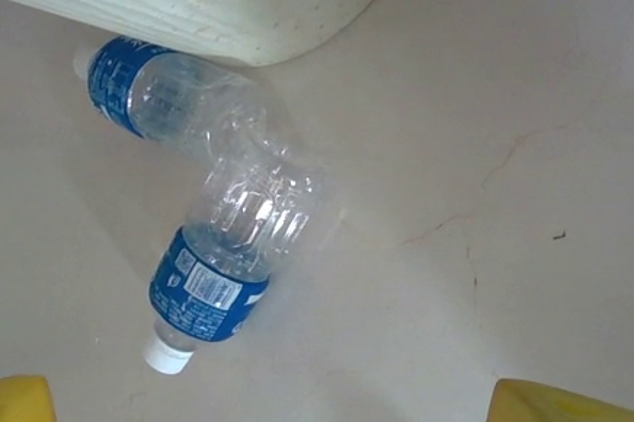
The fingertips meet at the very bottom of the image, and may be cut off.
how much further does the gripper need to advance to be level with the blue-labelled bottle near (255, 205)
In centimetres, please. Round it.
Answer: 25 centimetres
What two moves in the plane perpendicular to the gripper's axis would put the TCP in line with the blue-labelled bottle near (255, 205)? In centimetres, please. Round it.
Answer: left 1 centimetre and down 9 centimetres
